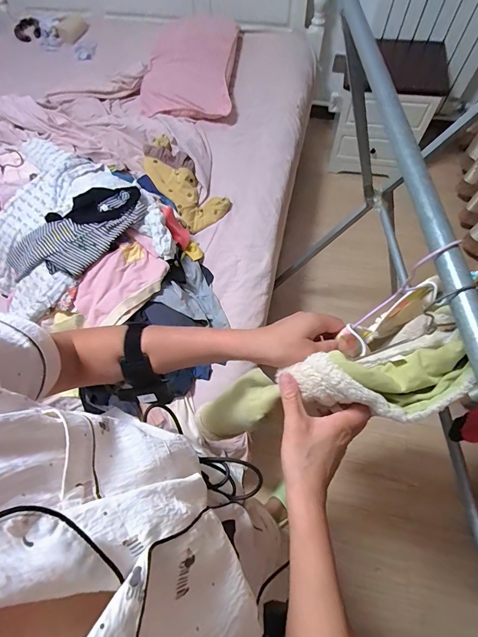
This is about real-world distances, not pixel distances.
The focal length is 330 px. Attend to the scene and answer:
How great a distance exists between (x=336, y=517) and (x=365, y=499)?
13.5cm

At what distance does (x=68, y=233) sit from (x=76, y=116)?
72.7 cm

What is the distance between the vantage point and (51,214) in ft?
2.965

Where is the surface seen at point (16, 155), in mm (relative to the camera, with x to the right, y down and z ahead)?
(-658, -481, 972)

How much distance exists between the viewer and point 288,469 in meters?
0.349

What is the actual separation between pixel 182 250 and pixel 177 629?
0.980 meters

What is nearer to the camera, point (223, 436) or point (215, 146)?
point (223, 436)

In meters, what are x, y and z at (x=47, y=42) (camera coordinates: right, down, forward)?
(-0.770, -1.109, 1.322)

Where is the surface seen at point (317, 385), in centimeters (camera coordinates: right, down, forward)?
(8.8, 7.5, 36.9)

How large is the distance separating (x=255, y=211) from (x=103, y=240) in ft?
1.891

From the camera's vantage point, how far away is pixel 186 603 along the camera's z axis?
226 millimetres

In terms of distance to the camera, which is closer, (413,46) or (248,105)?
(248,105)

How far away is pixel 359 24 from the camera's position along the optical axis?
0.474 metres

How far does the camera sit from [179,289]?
101.9 cm

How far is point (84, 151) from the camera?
1.082m

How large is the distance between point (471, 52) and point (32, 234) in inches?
85.18

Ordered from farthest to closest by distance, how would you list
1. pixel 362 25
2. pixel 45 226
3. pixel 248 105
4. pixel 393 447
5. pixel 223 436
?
pixel 248 105 → pixel 393 447 → pixel 45 226 → pixel 223 436 → pixel 362 25

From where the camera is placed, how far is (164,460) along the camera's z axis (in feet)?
1.059

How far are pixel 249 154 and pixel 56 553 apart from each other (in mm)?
1436

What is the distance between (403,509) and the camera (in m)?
1.252

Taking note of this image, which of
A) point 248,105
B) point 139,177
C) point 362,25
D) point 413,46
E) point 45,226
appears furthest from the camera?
point 413,46

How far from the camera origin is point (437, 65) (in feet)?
5.606

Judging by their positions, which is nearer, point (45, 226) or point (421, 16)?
point (45, 226)
